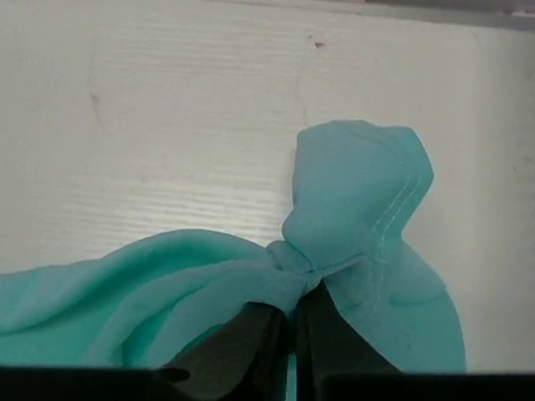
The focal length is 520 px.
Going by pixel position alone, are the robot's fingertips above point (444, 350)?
Yes.
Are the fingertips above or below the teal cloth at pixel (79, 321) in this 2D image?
The fingertips appear above the teal cloth at pixel (79, 321) in the 2D image.
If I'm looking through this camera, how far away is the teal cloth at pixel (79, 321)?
9.4 inches, roughly.
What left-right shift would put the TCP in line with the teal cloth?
Probably 4.2 inches to the left.
